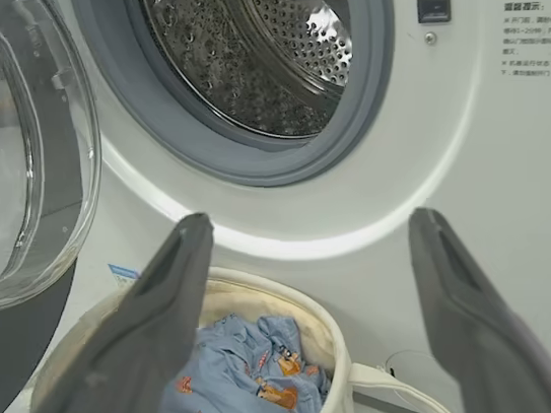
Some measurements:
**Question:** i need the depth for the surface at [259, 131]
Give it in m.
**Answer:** 0.558

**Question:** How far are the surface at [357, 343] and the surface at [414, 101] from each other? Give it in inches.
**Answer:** 11.3

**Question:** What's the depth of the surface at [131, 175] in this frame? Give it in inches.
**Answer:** 23.5

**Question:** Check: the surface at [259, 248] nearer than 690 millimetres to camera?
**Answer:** yes

